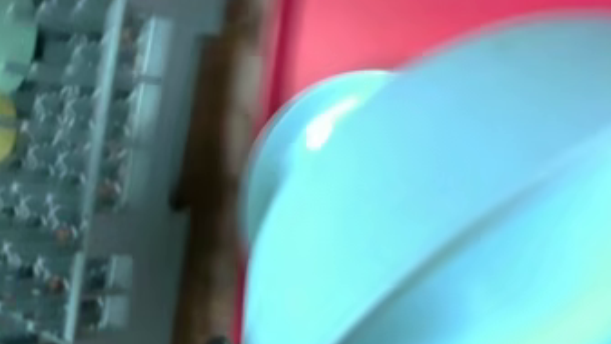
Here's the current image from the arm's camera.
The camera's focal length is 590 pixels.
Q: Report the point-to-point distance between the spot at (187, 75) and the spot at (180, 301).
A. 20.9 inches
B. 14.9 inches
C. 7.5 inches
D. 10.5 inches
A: C
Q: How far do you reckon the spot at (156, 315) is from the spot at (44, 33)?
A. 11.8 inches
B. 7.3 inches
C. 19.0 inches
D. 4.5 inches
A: A
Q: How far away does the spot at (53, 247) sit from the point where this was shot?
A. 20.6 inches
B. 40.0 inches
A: A
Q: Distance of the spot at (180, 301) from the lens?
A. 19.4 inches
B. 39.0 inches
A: A
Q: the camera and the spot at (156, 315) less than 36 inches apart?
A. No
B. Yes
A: B
